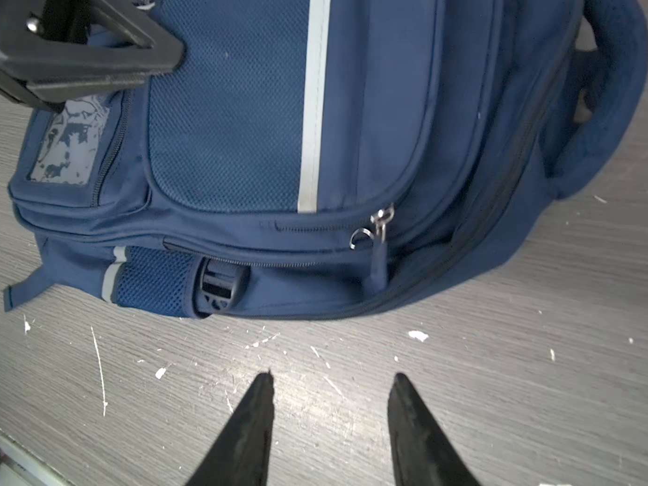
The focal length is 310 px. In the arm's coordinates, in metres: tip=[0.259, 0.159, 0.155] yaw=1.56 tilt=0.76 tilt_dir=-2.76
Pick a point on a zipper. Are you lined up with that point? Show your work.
Zipper: at (117, 144)
Going straight down, the gripper lands at: (402, 325)
Error right in the picture ≈ -0.154 m
Error up in the picture ≈ 0.107 m
Picture right, in the arm's axes = (cos(yaw), sin(yaw)) = (cos(1.56), sin(1.56)) = (0.011, 1.000)
Picture up, in the arm's axes = (-sin(yaw), cos(yaw)) = (-1.000, 0.011)
Move = error right × picture right + error up × picture up = -0.154 × (0.011, 1.000) + 0.107 × (-1.000, 0.011) = (-0.109, -0.153) m
Target = tip + move = (0.259, 0.159) + (-0.109, -0.153) = (0.150, 0.006) m
Length of the move = √((-0.109)² + (-0.153)²) = 0.188 m
Lined up (within 0.02 m)? 0.188 ≥ 0.02, so no
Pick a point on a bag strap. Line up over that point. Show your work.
Bag strap: at (612, 74)
Going straight down, the gripper lands at: (402, 325)
Error right in the picture ≈ 0.125 m
Error up in the picture ≈ 0.128 m
Picture right, in the arm's axes = (cos(yaw), sin(yaw)) = (cos(1.56), sin(1.56)) = (0.011, 1.000)
Picture up, in the arm's axes = (-sin(yaw), cos(yaw)) = (-1.000, 0.011)
Move = error right × picture right + error up × picture up = 0.125 × (0.011, 1.000) + 0.128 × (-1.000, 0.011) = (-0.127, 0.126) m
Target = tip + move = (0.259, 0.159) + (-0.127, 0.126) = (0.132, 0.285) m
Length of the move = √((-0.127)² + 0.126²) = 0.179 m
Lined up before the move (within 0.02 m)? 0.179 ≥ 0.02, so no
